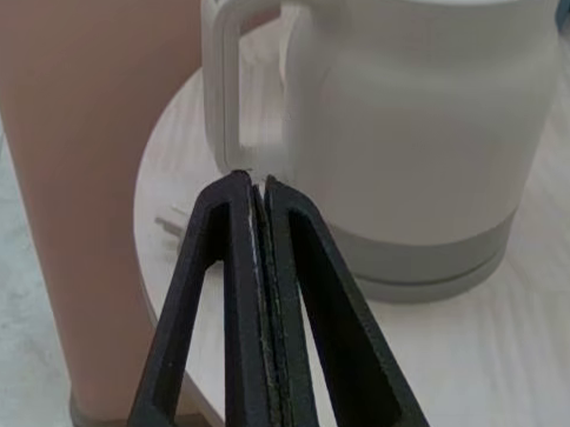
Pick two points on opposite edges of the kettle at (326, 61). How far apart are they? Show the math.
Real span ≈ 17.8 cm
Opposite edges: (201, 23), (542, 127)
Span in pixels = √((542 - 201)² + (127 - 23)²) = 357 px
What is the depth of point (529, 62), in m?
0.360
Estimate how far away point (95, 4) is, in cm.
73.4
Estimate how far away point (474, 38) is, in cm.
34.2
